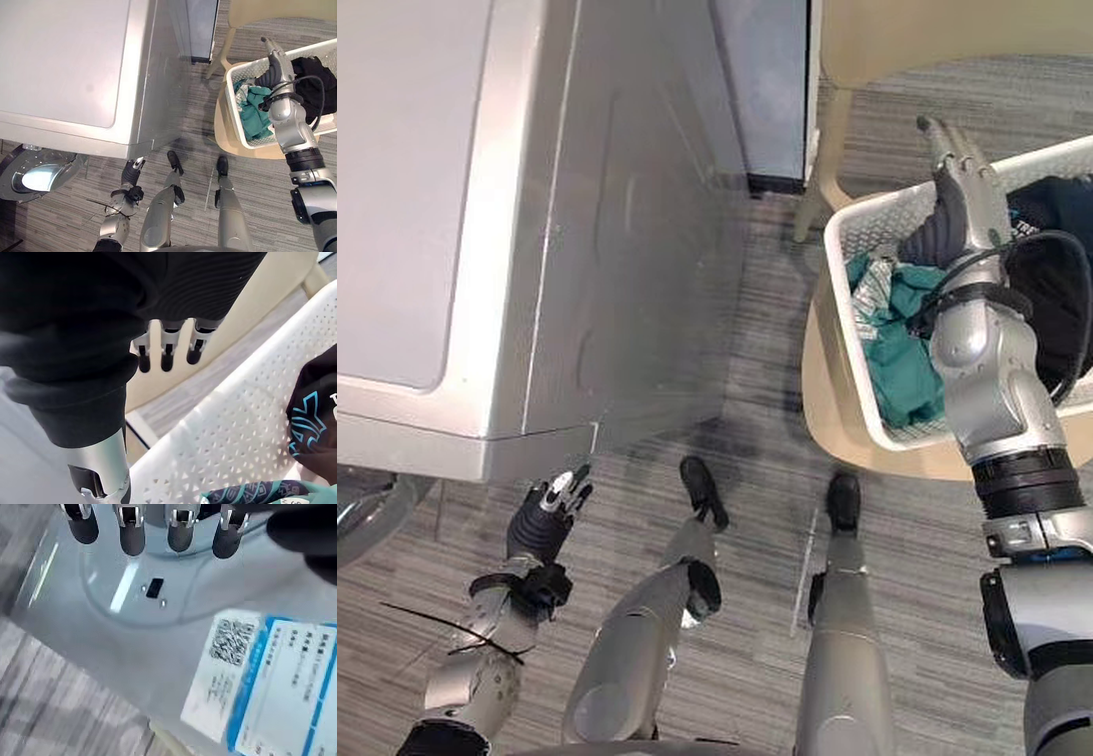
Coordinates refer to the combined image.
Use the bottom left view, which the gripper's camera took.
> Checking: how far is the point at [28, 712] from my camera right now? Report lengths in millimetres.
About 614 mm from the camera.
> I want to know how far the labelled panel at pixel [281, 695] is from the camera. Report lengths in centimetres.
Approximately 11.7 cm.
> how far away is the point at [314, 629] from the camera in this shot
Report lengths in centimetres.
Roughly 11.1 cm.
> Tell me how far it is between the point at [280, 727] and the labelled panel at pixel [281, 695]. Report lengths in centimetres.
Approximately 1.1 cm.
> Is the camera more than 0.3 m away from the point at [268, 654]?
Nope.
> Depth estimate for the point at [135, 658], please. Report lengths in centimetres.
Maybe 22.0 cm.
